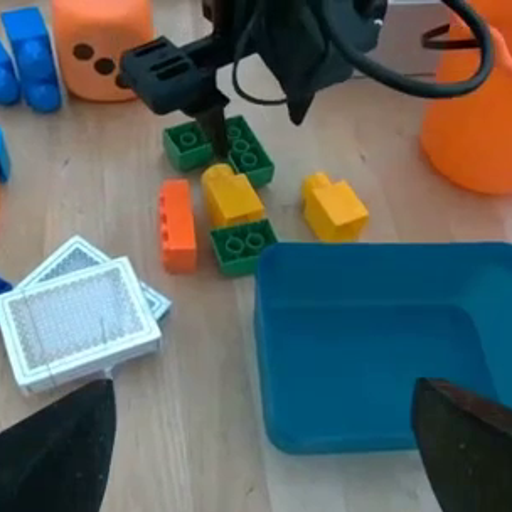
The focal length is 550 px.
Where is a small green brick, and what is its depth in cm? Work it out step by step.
Position in the image: (243, 241)
Edge pixels: (216, 255), (275, 243)
Apparent span = √((275 − 216)² + (255 − 243)²) = 60 px
Real span ≈ 4.5 cm
Distance = focal length × real span ÷ apparent span = 550 × 4.5 ÷ 60 = 41.2 cm
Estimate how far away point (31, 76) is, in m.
0.449
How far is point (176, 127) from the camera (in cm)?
45.3
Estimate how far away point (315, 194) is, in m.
0.416
